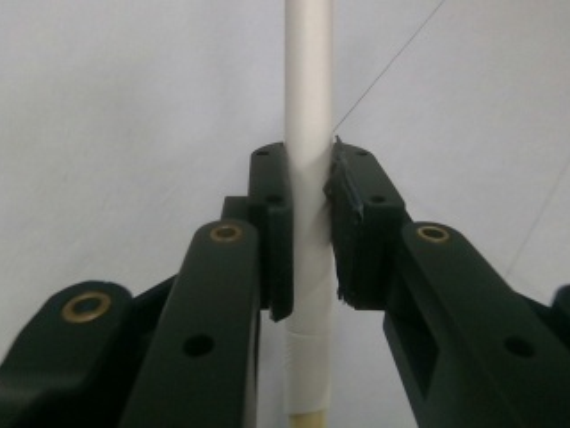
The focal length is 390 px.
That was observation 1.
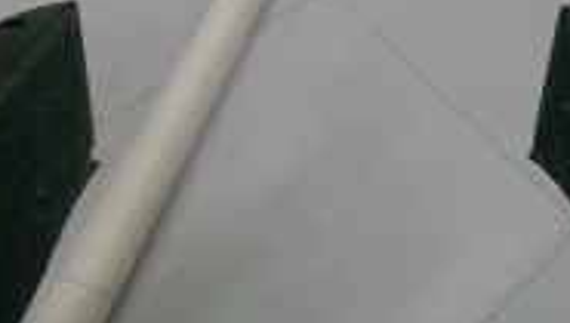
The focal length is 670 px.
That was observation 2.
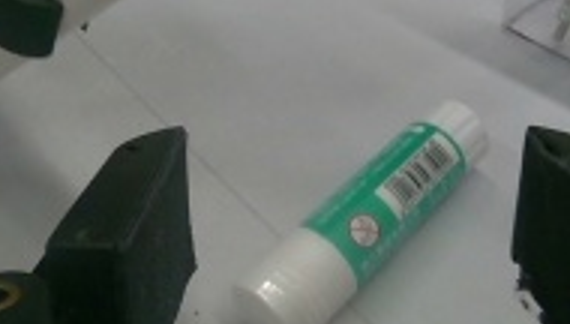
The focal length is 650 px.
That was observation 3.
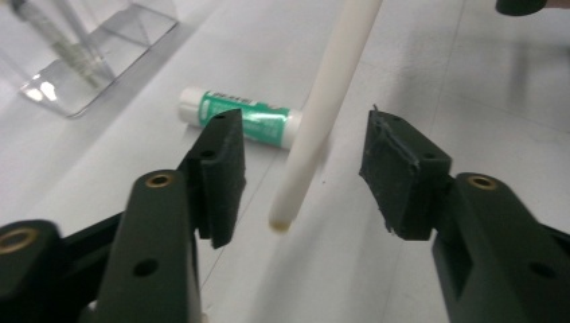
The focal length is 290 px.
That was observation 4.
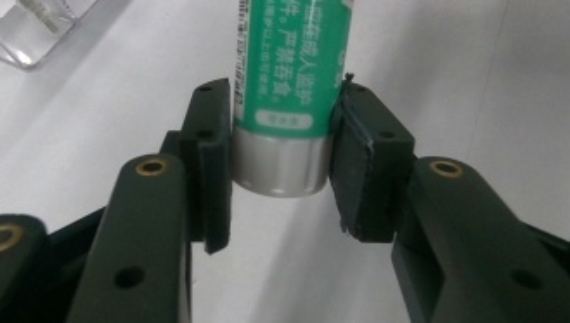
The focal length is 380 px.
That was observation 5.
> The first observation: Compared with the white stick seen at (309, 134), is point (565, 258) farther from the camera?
Yes.
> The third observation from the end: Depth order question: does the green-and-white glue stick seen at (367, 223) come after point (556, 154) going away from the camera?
Yes.
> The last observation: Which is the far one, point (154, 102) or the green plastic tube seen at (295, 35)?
Point (154, 102).
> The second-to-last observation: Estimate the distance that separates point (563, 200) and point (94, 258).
About 25.5 centimetres.
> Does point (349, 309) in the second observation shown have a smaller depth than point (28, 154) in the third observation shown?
Yes.
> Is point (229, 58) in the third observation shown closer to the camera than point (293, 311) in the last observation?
No.
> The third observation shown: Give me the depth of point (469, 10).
About 29.4 centimetres.
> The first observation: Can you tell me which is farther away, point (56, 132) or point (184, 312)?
Point (56, 132).
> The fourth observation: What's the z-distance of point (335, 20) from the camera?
About 26.9 centimetres.
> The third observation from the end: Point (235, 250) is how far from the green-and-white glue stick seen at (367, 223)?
About 5.1 centimetres.
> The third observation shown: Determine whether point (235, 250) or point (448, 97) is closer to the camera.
Point (235, 250).
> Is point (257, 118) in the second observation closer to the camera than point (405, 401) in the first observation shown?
No.
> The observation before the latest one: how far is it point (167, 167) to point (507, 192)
About 17.6 centimetres.
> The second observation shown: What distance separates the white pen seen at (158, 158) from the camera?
About 14.9 centimetres.
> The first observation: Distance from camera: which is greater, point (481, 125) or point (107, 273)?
Point (481, 125).
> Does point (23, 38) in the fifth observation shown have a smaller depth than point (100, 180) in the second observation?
No.
